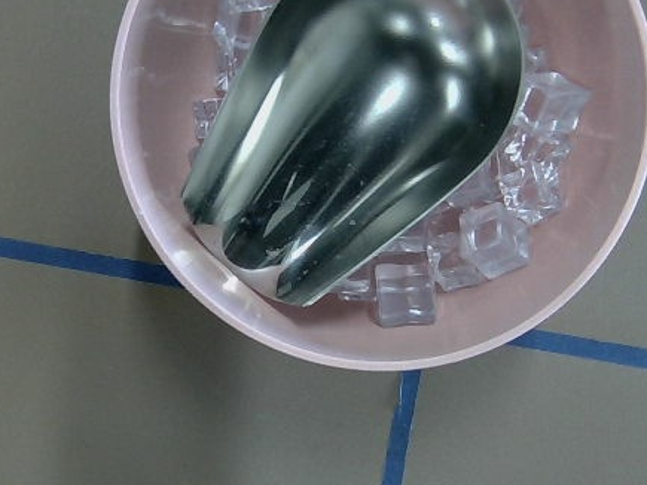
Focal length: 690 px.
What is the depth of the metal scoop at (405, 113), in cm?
26.0
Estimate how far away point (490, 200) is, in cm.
29.8
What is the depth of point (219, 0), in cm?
30.1
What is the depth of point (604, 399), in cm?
34.7
